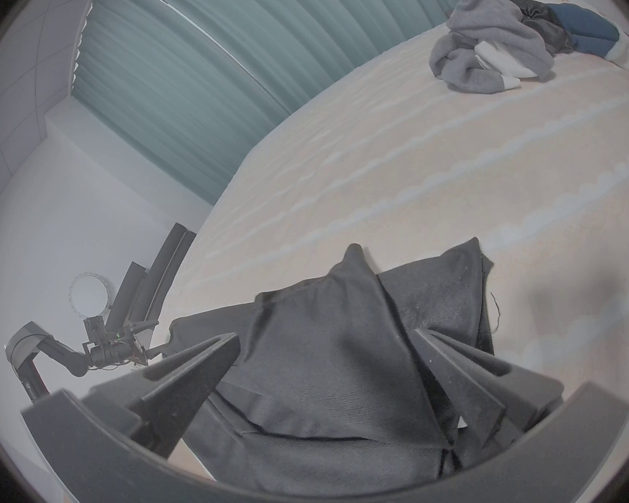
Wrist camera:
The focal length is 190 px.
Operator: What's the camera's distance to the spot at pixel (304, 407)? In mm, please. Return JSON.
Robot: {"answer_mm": 125}
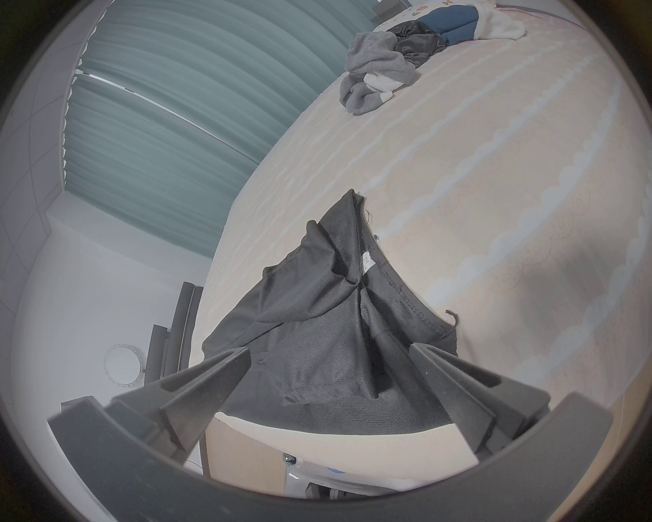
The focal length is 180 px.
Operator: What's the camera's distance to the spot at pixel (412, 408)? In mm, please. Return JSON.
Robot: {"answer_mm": 90}
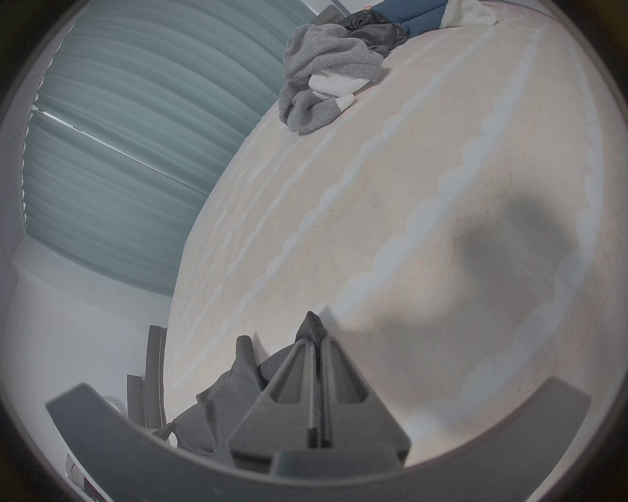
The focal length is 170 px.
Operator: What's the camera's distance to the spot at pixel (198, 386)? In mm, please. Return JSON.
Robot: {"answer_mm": 209}
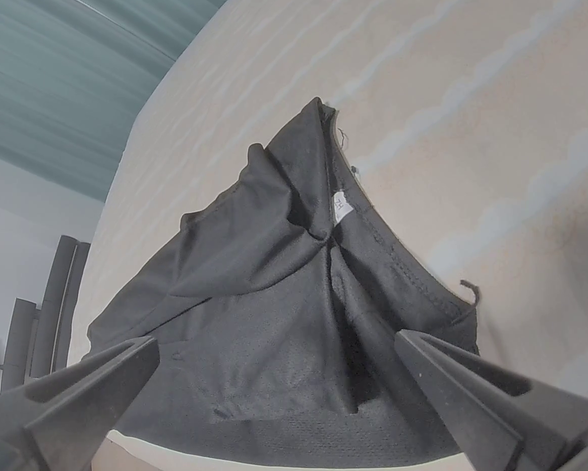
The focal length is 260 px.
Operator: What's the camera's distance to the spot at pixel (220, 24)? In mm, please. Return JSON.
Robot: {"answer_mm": 654}
